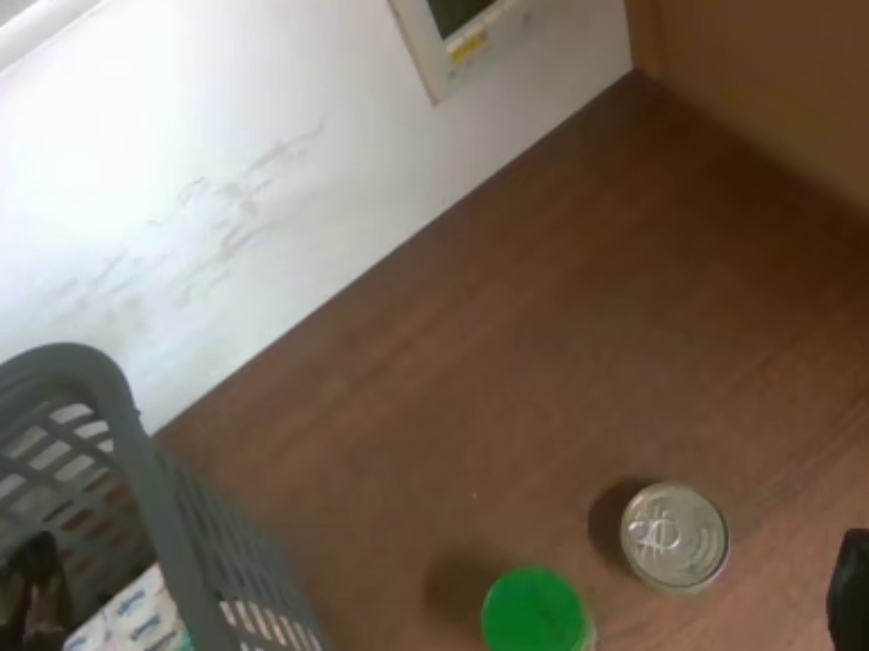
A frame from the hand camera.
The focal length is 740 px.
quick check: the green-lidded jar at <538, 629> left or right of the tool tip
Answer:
The answer is right.
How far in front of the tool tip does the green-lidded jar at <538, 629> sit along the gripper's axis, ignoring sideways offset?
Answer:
About 10.6 in along the axis.
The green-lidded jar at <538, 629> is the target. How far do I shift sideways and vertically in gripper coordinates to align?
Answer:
It's 2.1 in to the right and 12.5 in down.
